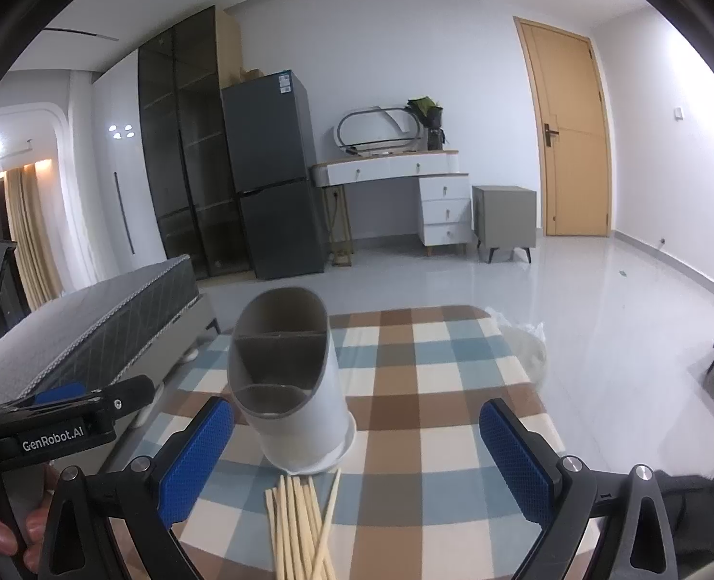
viewer distance to point (442, 235) (m): 1.9
point (456, 78) depth (from camera) (m): 1.8
sensor-to-point (269, 89) distance (m): 1.5
depth gap point (118, 241) vs point (438, 509) (m): 1.8
point (118, 241) to point (509, 157) dist (m): 3.5
point (160, 195) camera range (m): 1.9
point (509, 157) distance from lens (m): 2.0
distance between point (442, 235) and point (269, 89) (m): 1.5
